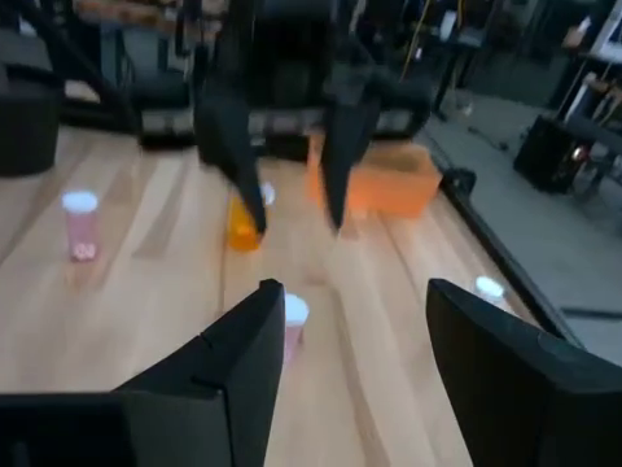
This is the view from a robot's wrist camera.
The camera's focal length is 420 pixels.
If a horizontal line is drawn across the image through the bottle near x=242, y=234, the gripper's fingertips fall below it.
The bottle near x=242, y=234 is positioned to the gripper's left.
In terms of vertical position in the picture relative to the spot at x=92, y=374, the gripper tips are further up.
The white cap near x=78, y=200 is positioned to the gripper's left.
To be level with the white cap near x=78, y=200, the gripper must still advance 25 centimeters.
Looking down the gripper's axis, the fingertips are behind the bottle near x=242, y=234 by 32 centimeters.
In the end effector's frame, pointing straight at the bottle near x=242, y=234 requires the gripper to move down.
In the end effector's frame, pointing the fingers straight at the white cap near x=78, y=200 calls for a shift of 23 centimeters to the left and 5 centimeters down.
